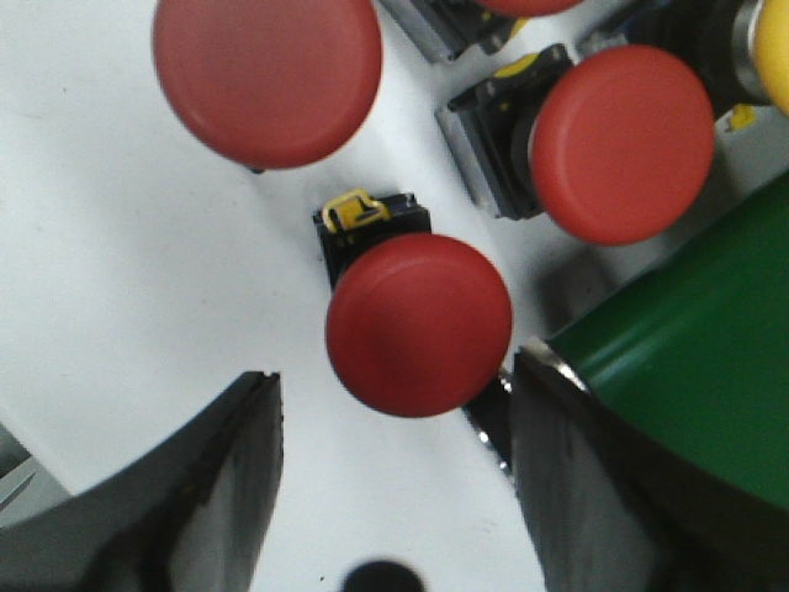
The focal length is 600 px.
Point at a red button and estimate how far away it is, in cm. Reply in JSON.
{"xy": [421, 311], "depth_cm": 11.8}
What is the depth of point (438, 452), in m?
0.21
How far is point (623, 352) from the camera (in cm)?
13.6
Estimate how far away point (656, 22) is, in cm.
16.2
